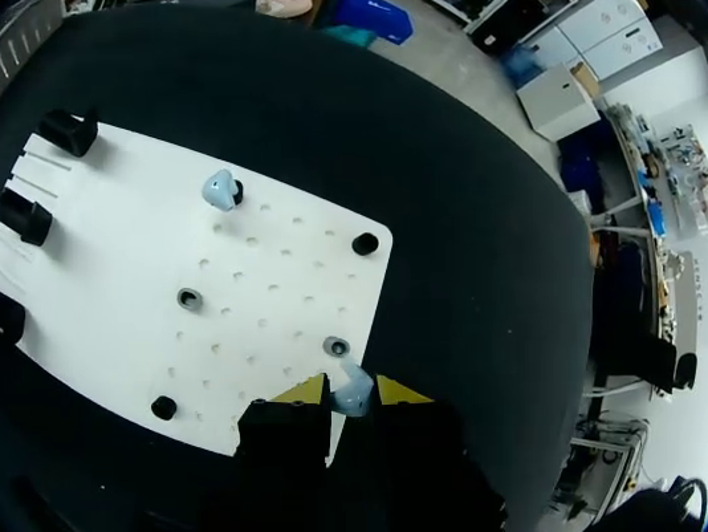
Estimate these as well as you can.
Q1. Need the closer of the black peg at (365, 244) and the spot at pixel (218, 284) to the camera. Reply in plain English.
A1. The spot at pixel (218, 284), it seems.

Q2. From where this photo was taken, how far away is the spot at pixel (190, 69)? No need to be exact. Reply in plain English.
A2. It's roughly 6 inches from the lens.

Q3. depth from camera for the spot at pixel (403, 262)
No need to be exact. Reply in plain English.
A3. 7 inches from the camera.

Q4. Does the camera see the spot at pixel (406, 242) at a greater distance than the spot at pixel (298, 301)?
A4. Yes

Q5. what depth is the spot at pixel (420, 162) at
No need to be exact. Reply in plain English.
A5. 8 inches.

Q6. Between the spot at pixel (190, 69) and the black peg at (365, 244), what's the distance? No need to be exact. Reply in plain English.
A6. Just about 8 inches.

